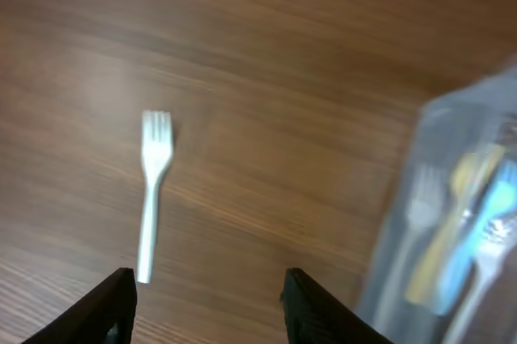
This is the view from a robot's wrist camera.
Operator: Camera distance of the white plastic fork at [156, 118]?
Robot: From the viewpoint of this photo, the white plastic fork at [156, 118] is 0.300m away.
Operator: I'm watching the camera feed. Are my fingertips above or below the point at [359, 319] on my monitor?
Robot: The fingertips appear above the point at [359, 319] in the 2D image.
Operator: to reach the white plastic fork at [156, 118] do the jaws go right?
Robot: no
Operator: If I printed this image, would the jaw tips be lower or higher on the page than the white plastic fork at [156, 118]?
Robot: In the image, the jaw tips appear lower than the white plastic fork at [156, 118].
